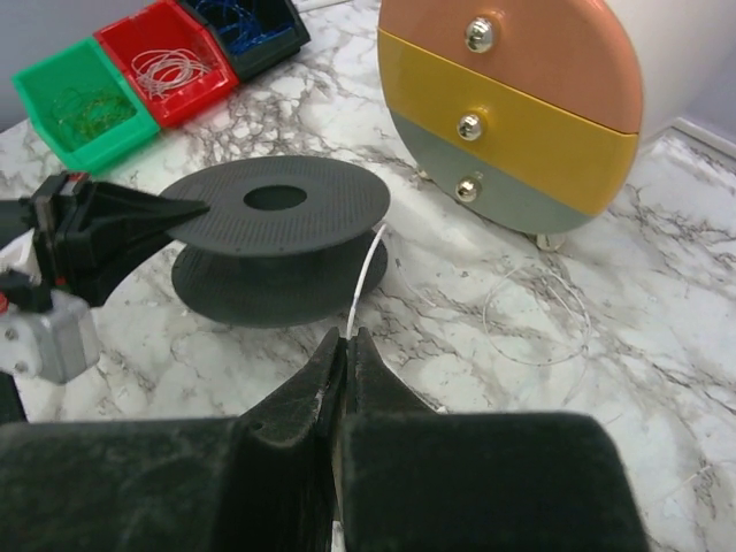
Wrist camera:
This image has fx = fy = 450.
(1) What is the depth value of the spot at (441, 122)?
A: 612 mm
B: 389 mm
C: 964 mm
D: 1518 mm
Solution: B
(2) Q: distance between the spot at (227, 511) and the spot at (213, 370)?
A: 426 mm
B: 88 mm
C: 149 mm
D: 252 mm
Solution: A
(3) From where the camera is, is the spot at (227, 511) the more distant one compared to the spot at (297, 170)?
A: Yes
B: No
Solution: B
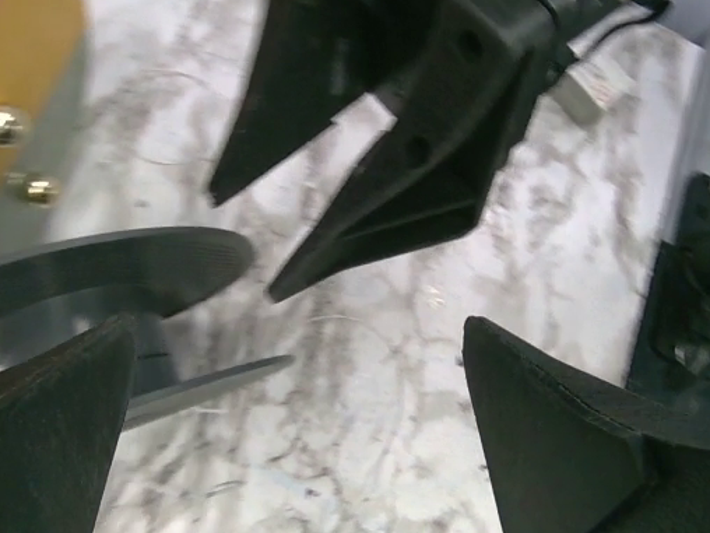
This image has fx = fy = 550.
(4) What is the depth value of the spool flange at (67, 284)?
A: 125 mm
B: 225 mm
Solution: B
(5) Q: distance between the spool flange at (67, 284) and the spot at (218, 37)?
A: 703 mm
B: 471 mm
C: 315 mm
Solution: C
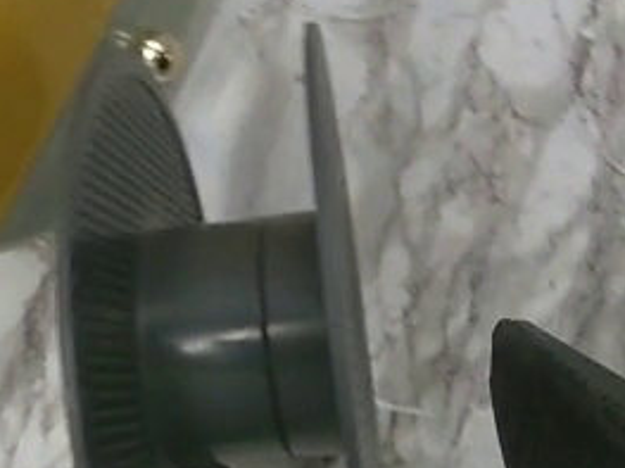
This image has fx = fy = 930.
(6) What is the depth value of the spool at (234, 348)?
A: 934 mm
B: 510 mm
C: 279 mm
Solution: C
(7) Q: distance between the spot at (400, 10) and the spool at (234, 348)?
A: 766 mm
B: 1386 mm
C: 234 mm
D: 423 mm
Solution: C
